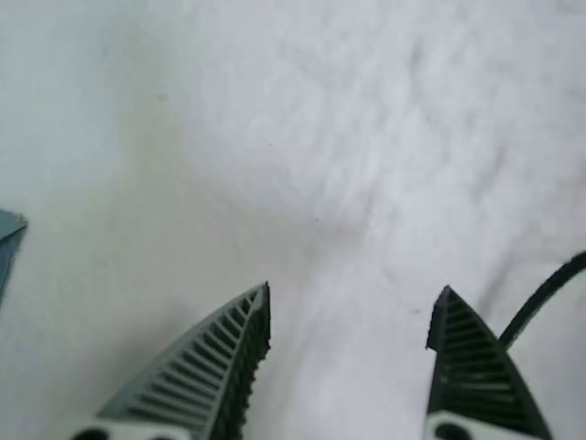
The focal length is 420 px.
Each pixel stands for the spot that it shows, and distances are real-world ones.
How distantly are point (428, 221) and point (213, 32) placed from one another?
0.351 ft

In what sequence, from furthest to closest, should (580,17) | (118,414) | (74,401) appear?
(74,401) > (580,17) > (118,414)

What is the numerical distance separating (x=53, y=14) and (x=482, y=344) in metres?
0.192

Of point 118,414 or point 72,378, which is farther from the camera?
point 72,378

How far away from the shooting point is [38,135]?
0.169 meters

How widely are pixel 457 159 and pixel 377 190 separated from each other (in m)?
0.029

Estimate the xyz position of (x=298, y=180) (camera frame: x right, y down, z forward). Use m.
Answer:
(0.005, -0.013, 0.155)

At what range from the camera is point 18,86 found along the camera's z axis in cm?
17.0

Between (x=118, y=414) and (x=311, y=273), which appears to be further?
(x=311, y=273)

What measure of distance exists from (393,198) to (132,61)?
11.3 centimetres

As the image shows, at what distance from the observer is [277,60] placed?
0.157 metres

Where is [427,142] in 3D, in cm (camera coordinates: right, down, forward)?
(5.1, -2.6, 14.9)

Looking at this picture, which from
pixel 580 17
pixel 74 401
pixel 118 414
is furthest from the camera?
pixel 74 401

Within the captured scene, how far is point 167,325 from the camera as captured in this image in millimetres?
162

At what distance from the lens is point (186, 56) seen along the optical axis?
16.1 cm

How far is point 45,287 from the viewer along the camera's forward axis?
168 millimetres

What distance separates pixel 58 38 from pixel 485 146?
0.170m

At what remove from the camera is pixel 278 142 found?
0.512 ft

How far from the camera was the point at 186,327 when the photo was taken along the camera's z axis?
0.161 m

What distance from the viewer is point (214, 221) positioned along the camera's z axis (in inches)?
6.26

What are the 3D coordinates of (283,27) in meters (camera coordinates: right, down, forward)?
(0.000, -0.071, 0.157)

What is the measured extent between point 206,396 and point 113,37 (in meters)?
0.143

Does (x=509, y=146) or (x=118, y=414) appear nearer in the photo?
(x=118, y=414)
